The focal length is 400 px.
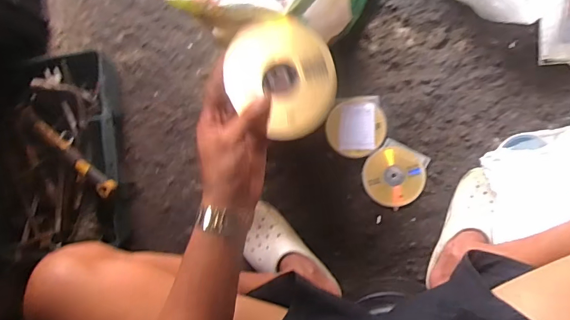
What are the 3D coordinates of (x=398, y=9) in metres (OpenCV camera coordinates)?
(0.232, -0.309, 0.812)

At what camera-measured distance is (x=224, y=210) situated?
1.317 feet

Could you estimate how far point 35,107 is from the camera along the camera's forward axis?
0.840 metres

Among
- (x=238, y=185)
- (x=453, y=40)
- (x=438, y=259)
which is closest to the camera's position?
(x=238, y=185)

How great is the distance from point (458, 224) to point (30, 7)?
1004 mm

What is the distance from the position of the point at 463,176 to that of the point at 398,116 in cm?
16.9

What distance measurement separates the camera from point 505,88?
0.756m

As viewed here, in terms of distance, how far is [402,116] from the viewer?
0.797m

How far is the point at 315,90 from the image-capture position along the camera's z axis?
41.0 cm

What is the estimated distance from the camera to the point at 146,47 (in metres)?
0.907

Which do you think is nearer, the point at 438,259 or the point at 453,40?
the point at 438,259

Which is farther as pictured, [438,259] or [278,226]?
[278,226]

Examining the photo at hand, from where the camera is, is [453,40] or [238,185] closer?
[238,185]

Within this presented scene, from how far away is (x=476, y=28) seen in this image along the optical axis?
77.5 cm

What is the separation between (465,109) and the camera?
782 millimetres

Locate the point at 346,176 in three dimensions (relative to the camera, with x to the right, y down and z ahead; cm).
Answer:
(12.5, 3.3, 80.8)

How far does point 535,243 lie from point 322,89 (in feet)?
1.264

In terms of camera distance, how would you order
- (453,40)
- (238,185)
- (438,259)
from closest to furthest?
1. (238,185)
2. (438,259)
3. (453,40)

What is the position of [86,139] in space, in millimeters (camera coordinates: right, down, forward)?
(-412, -43, 826)

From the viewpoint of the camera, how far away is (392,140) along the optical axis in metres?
0.799

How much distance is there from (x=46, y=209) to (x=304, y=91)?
70.9 cm

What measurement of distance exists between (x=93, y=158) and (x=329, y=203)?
492mm

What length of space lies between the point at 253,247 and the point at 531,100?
60.9cm
